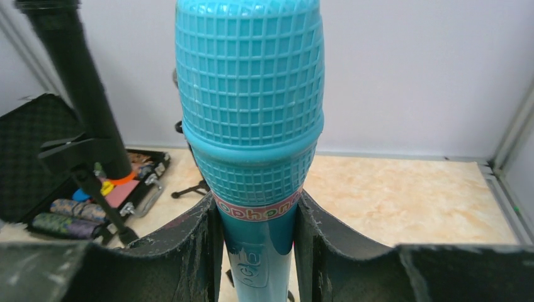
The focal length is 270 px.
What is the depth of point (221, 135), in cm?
7.4
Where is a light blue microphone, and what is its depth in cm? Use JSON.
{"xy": [250, 43], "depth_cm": 6.1}
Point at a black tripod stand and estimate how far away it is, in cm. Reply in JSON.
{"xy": [175, 194], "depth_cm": 65.7}
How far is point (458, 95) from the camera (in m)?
0.575
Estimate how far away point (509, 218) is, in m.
0.515
